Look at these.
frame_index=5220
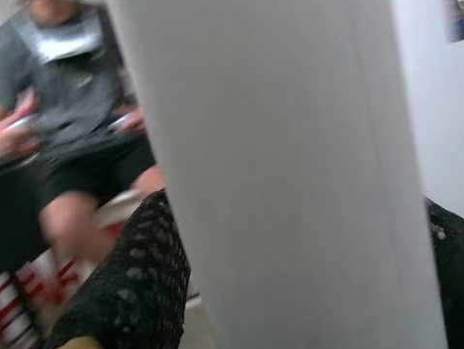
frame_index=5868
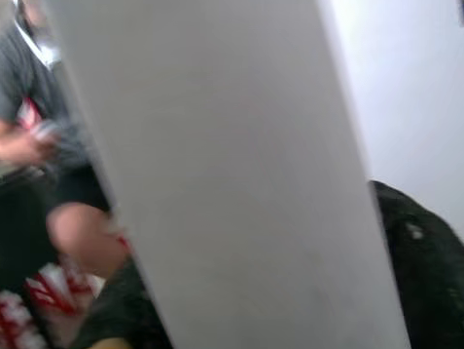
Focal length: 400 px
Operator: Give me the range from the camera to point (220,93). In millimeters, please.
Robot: Somewhere near 56 mm.
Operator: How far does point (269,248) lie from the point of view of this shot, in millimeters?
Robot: Around 55 mm.
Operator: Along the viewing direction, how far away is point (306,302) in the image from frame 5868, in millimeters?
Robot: Roughly 55 mm.
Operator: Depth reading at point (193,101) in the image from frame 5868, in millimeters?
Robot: Depth: 56 mm.
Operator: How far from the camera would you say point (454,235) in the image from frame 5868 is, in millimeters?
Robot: It's 66 mm away.
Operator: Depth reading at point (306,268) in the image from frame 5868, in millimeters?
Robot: Roughly 55 mm.
